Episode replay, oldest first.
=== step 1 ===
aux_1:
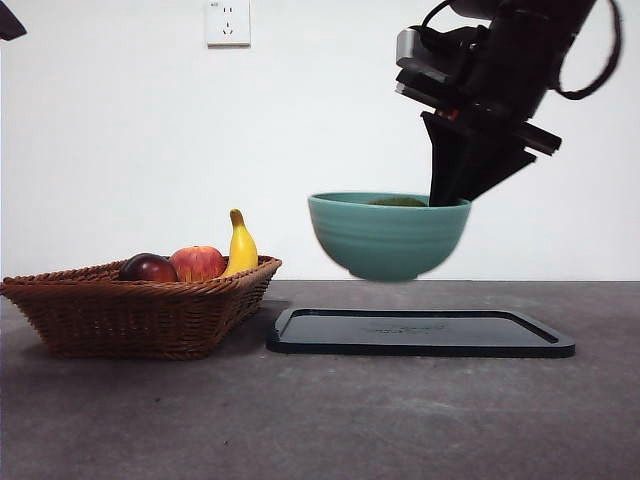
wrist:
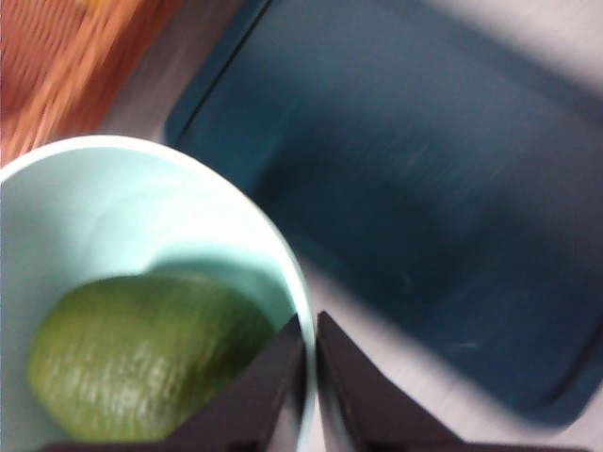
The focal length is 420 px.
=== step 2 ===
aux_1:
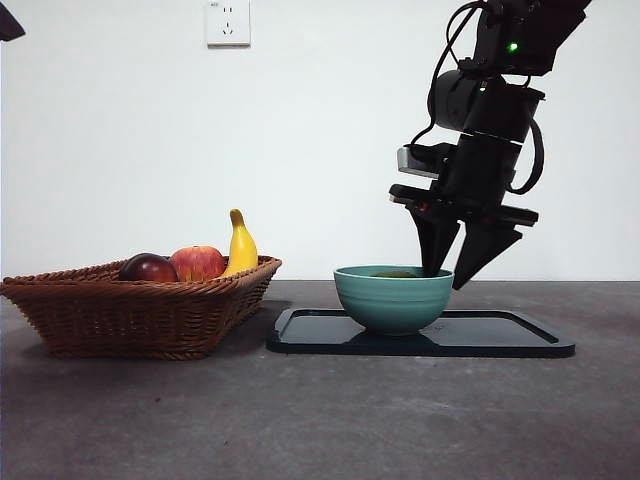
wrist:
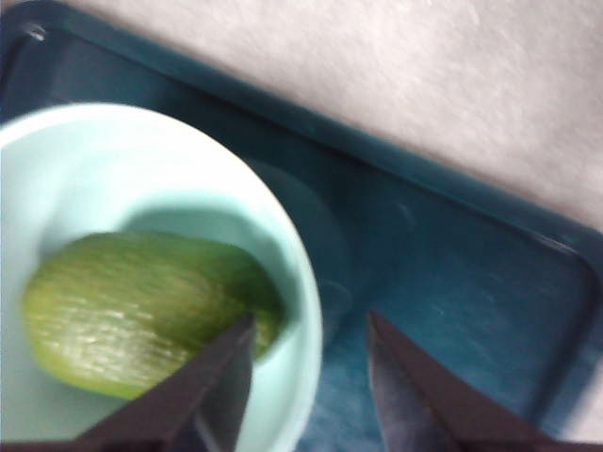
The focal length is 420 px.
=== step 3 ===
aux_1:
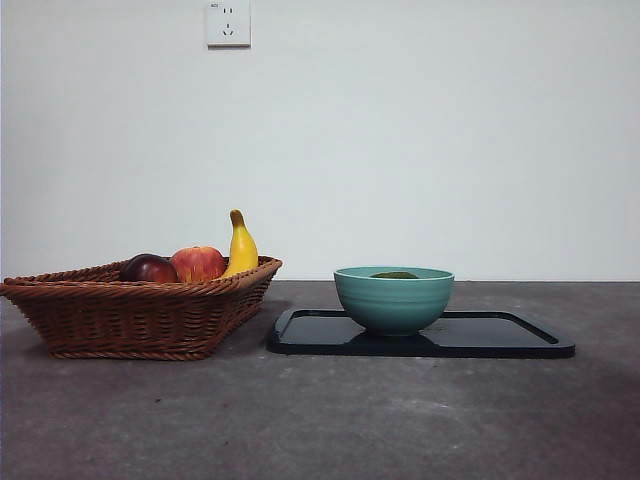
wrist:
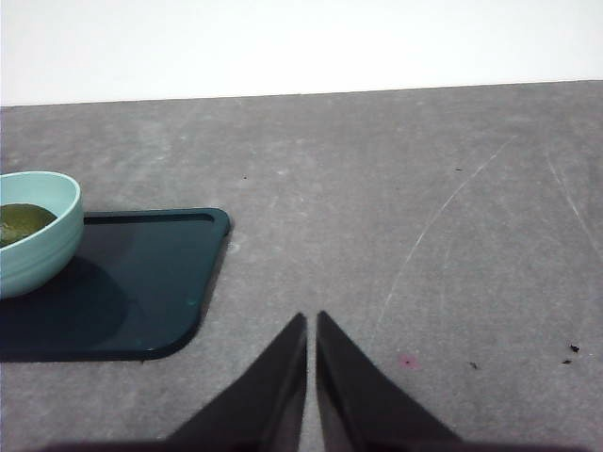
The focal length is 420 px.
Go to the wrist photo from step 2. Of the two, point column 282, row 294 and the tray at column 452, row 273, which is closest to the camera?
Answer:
point column 282, row 294
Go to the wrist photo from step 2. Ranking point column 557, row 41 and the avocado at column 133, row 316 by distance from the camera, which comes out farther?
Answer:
point column 557, row 41
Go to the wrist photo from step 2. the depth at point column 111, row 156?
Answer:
14.2cm
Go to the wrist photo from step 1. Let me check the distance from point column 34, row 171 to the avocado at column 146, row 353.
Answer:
6.2cm
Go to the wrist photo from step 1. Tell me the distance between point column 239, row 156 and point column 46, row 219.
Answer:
12.0cm
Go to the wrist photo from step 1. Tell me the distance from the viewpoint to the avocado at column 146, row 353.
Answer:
11.8cm
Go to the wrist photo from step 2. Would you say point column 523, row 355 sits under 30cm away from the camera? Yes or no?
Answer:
yes
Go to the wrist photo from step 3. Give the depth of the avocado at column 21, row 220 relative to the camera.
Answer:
29.9cm
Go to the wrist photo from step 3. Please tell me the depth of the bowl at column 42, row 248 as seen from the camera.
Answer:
27.9cm
